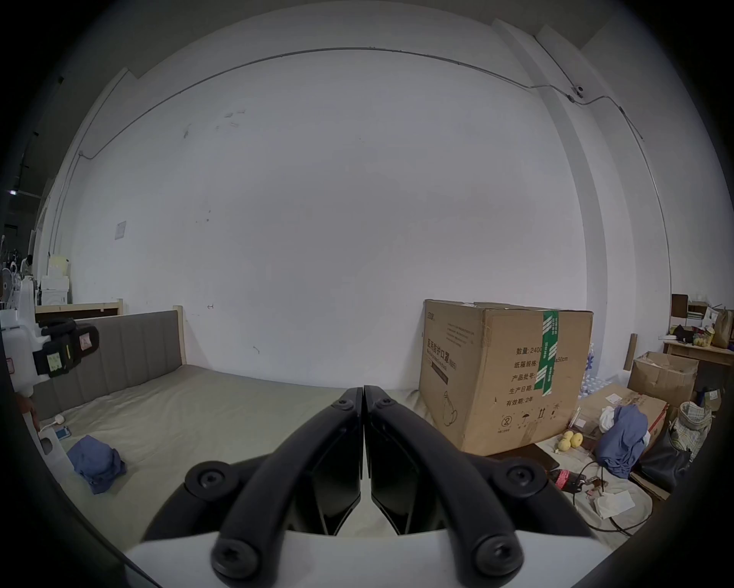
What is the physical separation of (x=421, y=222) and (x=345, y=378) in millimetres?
947

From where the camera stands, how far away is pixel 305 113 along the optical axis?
1107 mm

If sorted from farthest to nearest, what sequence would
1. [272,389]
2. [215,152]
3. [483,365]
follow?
[215,152]
[272,389]
[483,365]

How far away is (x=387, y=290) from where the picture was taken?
113.2cm

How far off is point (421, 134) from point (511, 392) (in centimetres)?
143.5

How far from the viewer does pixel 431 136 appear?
43.73 inches

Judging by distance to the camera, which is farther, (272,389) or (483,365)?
(272,389)

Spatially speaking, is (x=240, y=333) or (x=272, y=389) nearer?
(x=272, y=389)

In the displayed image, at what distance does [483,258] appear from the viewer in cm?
112.8

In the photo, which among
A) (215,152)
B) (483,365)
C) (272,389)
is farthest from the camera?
(215,152)

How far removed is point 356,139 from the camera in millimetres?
1113

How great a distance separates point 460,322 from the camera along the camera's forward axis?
0.685 metres

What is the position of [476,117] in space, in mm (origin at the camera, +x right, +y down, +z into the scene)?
(795, -1286, 1103)

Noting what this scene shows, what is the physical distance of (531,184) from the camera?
43.93 inches

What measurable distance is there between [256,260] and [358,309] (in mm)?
640

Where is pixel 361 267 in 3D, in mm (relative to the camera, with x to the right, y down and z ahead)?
(-28, -140, 1128)

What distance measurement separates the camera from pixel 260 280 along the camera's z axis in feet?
3.684

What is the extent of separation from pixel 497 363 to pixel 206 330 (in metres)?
1.503

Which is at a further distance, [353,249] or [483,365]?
[353,249]

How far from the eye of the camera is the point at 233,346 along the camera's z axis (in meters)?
1.123

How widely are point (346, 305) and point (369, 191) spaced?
2.092 feet

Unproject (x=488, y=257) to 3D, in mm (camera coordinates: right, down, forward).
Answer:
(703, -213, 1128)

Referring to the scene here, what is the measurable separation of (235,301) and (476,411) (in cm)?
127.6
